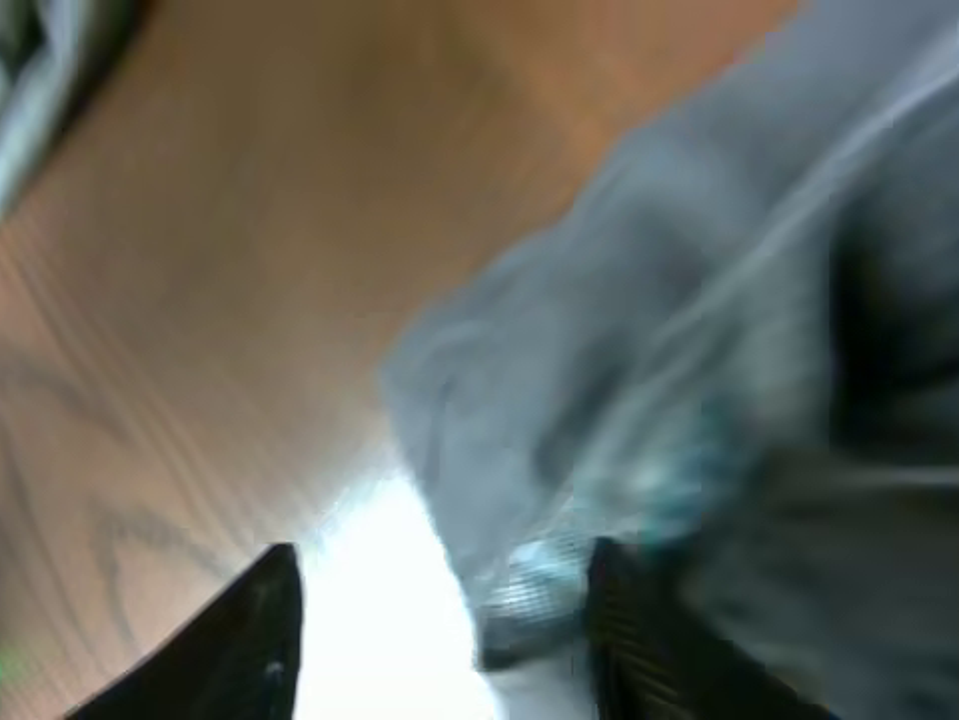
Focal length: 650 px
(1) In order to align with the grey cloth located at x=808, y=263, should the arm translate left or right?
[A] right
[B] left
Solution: A
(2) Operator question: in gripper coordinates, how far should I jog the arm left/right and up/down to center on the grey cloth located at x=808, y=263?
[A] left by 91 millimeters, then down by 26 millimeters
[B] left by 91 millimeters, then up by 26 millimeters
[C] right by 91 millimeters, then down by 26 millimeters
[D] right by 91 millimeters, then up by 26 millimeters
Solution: D
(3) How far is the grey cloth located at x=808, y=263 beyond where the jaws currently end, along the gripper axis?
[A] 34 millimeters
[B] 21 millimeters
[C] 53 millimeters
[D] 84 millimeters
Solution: D
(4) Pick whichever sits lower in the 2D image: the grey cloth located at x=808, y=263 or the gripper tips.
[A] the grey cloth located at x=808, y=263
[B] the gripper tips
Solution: B
